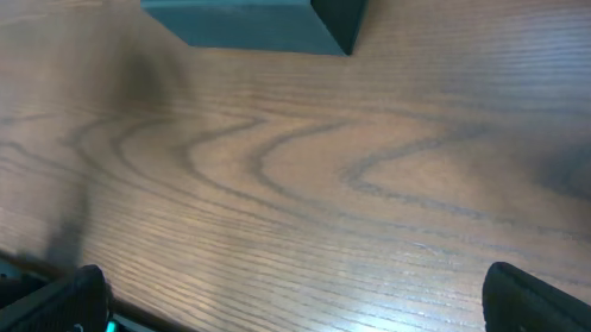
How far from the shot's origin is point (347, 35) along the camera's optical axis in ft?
1.100

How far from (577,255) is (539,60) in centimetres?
13.5

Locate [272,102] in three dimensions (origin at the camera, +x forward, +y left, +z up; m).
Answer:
(0.374, 0.022, 0.061)

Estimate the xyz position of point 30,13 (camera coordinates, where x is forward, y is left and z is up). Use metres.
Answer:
(0.689, 0.490, 0.281)

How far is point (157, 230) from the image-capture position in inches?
15.77

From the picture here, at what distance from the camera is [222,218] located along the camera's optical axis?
1.201ft

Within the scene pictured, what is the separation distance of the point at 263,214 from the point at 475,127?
0.613 feet

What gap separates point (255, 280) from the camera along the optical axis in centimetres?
33.4

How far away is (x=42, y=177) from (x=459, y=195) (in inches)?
20.84

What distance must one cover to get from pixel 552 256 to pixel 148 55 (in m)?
0.470

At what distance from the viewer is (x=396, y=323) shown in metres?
0.274

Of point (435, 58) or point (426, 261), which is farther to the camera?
point (435, 58)

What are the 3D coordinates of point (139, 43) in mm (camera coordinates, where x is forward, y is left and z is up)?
(502, 207, 163)

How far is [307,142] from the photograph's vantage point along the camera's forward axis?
345mm

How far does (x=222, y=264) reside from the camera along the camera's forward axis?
0.353m

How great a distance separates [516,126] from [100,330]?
0.910ft

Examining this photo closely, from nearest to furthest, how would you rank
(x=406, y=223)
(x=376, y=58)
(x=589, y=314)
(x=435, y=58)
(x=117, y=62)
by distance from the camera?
(x=589, y=314)
(x=406, y=223)
(x=435, y=58)
(x=376, y=58)
(x=117, y=62)

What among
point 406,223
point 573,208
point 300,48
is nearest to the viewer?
point 573,208

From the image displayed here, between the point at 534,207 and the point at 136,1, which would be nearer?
the point at 534,207

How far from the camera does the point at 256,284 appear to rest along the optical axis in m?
0.332

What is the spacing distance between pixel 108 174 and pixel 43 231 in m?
0.129

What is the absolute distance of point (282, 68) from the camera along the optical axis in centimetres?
38.0
